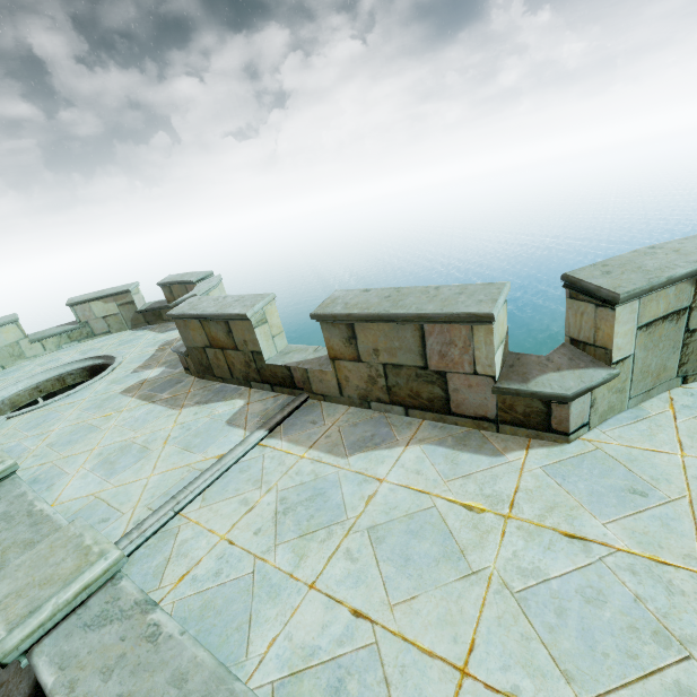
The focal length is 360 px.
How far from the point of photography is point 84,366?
35.6 feet

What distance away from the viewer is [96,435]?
617 cm

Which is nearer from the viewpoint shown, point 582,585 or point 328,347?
point 582,585

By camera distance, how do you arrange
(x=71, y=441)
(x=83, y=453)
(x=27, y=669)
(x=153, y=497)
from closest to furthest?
(x=27, y=669) < (x=153, y=497) < (x=83, y=453) < (x=71, y=441)

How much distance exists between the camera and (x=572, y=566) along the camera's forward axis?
258 cm

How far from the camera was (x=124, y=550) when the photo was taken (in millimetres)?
3572

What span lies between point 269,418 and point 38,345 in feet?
39.4

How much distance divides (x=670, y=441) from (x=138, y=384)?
895 centimetres

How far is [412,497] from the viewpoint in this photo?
3.47 meters

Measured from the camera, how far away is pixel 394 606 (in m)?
2.60

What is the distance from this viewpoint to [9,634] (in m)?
2.65

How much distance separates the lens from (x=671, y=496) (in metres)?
2.90

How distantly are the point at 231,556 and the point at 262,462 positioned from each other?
4.17 ft

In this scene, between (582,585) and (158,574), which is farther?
(158,574)

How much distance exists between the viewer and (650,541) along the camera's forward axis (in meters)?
2.62

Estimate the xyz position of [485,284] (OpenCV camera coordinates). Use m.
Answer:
(1.49, -0.70, 3.93)

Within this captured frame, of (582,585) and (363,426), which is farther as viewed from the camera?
(363,426)

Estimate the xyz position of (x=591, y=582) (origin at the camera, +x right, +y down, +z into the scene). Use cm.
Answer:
(168, 162, 246)

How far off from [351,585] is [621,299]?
11.2 feet

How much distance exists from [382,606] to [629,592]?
65.6 inches

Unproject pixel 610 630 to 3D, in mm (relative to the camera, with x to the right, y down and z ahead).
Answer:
(1623, 1751, 2189)

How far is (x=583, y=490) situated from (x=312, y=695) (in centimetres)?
262

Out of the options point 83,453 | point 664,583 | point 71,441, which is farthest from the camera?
point 71,441
